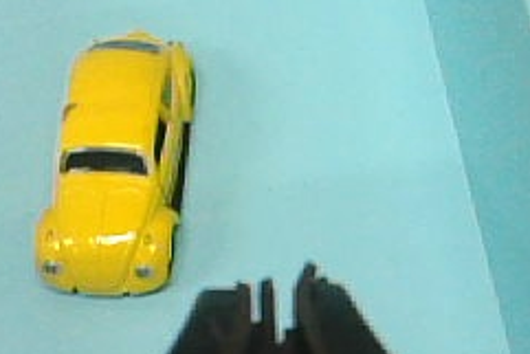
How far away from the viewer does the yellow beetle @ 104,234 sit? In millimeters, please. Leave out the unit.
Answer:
357
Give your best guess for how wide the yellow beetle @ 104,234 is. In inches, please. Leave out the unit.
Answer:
1.8
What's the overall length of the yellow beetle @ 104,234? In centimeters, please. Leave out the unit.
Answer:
9.5
